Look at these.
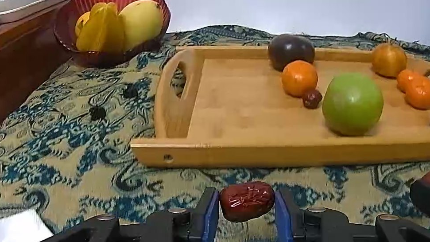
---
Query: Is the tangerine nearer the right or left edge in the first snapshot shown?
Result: right
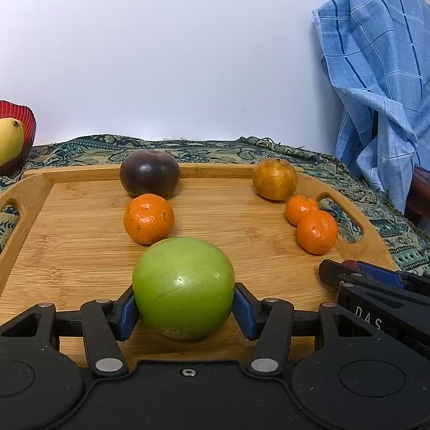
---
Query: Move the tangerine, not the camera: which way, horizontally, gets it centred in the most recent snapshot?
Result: right
